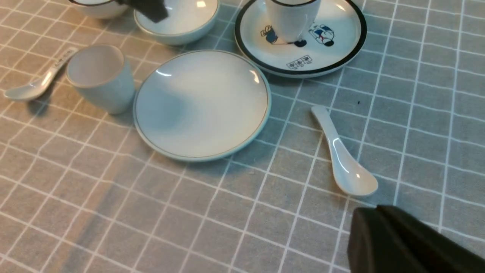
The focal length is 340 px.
The width of the plate at (x=202, y=102) is 0.18 meters.
As the crow flies, the plate at (x=202, y=102) to the cup at (x=98, y=71) is 0.13 meters.
The plate at (x=202, y=102) lies at roughly 0.46 meters from the camera.
